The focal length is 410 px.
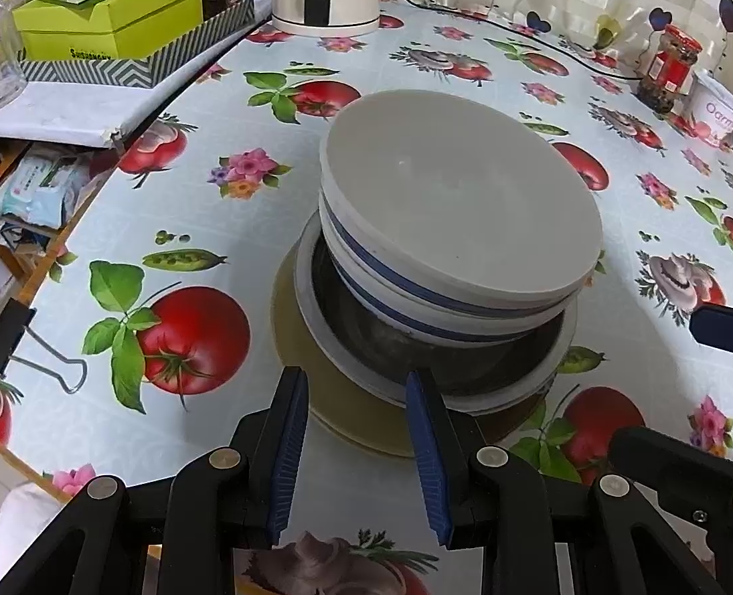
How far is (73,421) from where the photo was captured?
175mm

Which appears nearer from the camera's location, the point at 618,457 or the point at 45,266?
the point at 618,457

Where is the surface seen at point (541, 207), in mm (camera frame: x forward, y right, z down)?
(141, 65, -33)

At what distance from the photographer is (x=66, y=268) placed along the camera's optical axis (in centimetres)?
22.3

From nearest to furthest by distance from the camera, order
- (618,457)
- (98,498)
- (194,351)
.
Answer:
1. (98,498)
2. (618,457)
3. (194,351)

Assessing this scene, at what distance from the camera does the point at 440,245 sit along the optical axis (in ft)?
0.382

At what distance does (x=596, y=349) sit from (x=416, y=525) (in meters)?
0.154

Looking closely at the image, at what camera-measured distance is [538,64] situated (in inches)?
18.18

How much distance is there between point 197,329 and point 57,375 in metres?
0.094

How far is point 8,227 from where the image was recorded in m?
0.638

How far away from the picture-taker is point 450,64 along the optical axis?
413 millimetres

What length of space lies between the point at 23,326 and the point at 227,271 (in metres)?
0.147

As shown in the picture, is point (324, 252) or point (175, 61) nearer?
point (324, 252)

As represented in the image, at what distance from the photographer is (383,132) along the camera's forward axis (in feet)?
0.485

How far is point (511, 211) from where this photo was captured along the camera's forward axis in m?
0.138

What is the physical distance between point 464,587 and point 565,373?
13.3 centimetres

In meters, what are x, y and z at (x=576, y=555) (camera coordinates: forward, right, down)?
(0.061, 0.041, 0.050)

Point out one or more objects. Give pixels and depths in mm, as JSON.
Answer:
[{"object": "steel bowl", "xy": [424, 355], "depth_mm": 155}]
